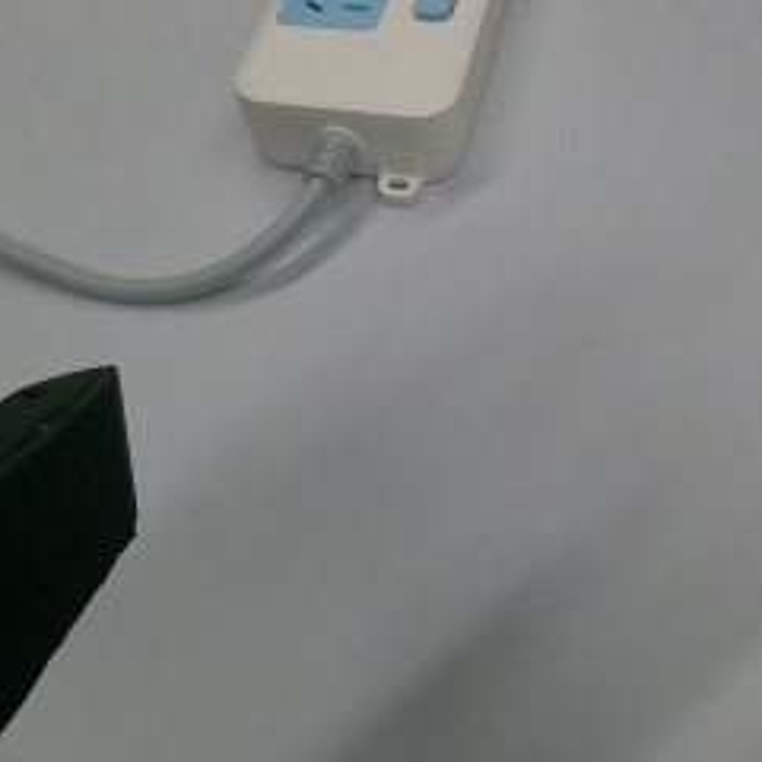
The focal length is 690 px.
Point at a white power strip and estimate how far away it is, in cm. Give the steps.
Location: (366, 68)
Endpoints: (252, 48), (476, 109)
Apparent size = sqrt((476 - 252)^2 + (109 - 48)^2) = 232 px
Actual size ≈ 7.2 cm
Distance from the camera = focal length * actual size / apparent size = 690 * 7.2 / 232 = 21.4 cm
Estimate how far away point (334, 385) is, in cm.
18.9
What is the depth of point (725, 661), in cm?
14.8
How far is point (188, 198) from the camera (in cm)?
22.6
